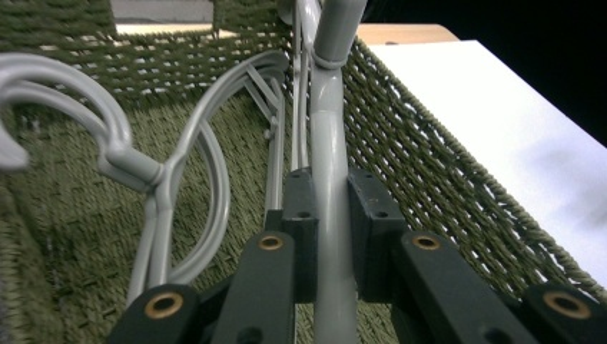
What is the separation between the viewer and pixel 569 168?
48.8 centimetres

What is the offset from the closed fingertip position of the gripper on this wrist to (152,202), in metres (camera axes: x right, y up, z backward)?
(-0.093, -0.011, -0.058)

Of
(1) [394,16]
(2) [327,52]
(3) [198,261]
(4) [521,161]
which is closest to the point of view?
(2) [327,52]

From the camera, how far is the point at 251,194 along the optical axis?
272 millimetres

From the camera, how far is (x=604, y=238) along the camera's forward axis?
407 mm

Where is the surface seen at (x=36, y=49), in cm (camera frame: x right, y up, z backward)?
(-19.3, 8.8, -22.3)

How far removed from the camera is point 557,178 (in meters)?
0.460

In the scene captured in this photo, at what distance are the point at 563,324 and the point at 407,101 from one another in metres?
0.205

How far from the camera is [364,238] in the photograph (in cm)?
8.1

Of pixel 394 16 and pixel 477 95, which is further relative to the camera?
pixel 394 16

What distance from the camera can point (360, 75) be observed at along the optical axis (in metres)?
0.267

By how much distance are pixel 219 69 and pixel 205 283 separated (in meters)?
0.211

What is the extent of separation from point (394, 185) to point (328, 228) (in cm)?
18.7

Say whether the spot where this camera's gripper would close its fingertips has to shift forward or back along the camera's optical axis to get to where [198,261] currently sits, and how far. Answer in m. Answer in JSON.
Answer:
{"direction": "forward", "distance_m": 0.087}

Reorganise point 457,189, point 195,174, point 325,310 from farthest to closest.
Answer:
point 195,174, point 457,189, point 325,310

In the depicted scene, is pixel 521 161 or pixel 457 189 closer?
pixel 457 189

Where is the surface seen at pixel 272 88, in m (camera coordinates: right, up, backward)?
(-0.030, 0.085, -0.319)

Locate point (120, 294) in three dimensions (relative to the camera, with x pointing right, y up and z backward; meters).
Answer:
(-0.118, -0.081, -0.201)

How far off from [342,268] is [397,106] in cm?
18.5

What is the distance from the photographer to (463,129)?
457 millimetres

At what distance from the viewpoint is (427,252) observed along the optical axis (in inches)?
2.64

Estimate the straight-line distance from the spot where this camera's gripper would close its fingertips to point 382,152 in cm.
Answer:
16.9

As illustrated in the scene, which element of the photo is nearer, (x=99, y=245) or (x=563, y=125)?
(x=99, y=245)

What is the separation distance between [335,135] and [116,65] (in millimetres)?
234

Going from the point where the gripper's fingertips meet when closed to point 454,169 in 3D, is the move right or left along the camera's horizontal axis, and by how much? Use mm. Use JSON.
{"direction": "right", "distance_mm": 98}

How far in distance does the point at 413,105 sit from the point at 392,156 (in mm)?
47

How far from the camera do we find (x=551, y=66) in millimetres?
1014
